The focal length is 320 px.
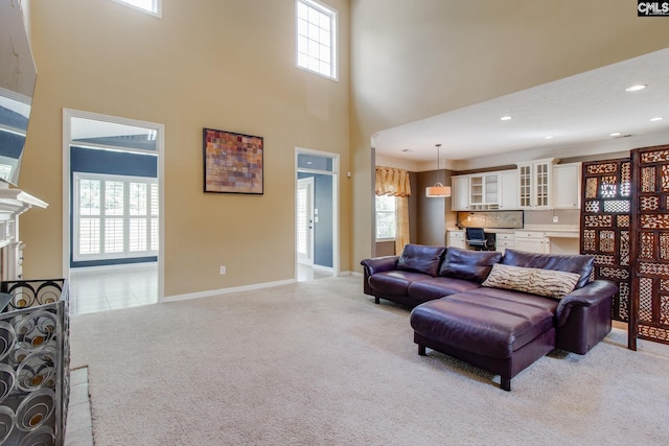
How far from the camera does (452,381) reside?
2338 millimetres

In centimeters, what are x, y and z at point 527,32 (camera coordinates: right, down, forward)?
(226, -223, 381)

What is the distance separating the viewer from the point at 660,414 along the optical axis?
6.40ft

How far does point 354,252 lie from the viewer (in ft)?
20.9

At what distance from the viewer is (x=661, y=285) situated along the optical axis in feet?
9.36

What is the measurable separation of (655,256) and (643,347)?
83cm

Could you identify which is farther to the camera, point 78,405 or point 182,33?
point 182,33

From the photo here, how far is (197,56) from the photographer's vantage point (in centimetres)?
461

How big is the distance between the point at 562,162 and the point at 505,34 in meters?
4.09

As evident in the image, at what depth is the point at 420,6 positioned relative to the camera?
192 inches

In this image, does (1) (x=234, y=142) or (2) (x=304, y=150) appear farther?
(2) (x=304, y=150)

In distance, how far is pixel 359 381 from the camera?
7.64 feet

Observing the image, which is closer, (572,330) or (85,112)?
(572,330)

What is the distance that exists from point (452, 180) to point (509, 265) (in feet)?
17.7

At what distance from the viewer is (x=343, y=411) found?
6.51 feet

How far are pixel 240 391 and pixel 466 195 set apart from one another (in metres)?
7.54

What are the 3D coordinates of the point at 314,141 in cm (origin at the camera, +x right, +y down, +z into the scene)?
(-37, -148, 589)

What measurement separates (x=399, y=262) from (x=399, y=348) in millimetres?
1850

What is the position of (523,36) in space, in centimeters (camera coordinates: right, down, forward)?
(224, -222, 385)

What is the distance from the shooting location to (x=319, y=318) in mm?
3762

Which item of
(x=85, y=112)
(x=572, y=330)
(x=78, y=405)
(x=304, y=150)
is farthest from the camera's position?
(x=304, y=150)

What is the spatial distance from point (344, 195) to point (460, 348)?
4.26 meters

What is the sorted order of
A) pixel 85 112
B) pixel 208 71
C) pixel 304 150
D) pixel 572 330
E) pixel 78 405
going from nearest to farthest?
pixel 78 405 → pixel 572 330 → pixel 85 112 → pixel 208 71 → pixel 304 150
